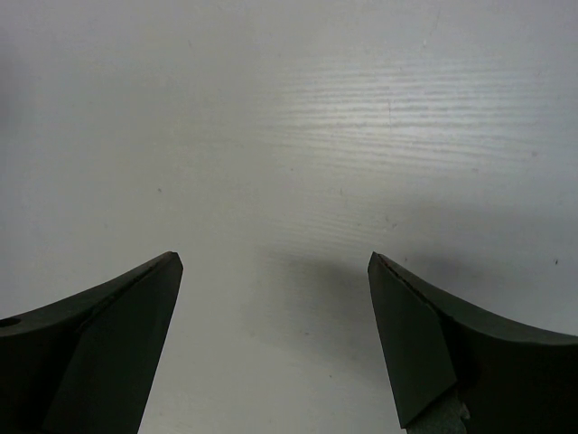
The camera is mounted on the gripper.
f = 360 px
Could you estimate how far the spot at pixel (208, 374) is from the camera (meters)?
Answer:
roughly 0.300 m
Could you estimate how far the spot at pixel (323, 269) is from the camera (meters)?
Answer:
roughly 0.250 m
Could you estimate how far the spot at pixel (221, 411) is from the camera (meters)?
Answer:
roughly 0.300 m
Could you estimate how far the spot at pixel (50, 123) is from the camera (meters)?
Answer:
roughly 0.328 m
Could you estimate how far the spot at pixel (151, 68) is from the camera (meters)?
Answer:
roughly 0.279 m
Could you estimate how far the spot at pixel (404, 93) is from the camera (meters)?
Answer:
roughly 0.216 m
